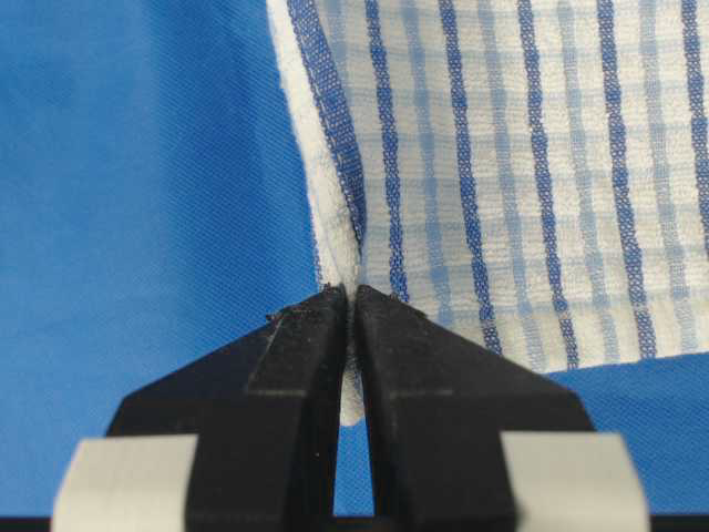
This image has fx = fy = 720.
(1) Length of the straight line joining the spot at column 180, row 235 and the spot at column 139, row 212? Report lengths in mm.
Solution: About 16 millimeters apart.
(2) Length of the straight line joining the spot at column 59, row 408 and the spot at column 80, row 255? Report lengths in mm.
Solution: About 52 millimeters apart.
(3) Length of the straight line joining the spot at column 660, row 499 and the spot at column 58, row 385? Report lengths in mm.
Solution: About 199 millimeters apart.
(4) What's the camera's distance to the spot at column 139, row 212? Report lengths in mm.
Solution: Approximately 237 millimeters.
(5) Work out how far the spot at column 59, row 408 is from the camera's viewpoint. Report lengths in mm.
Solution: It's roughly 241 millimeters from the lens.
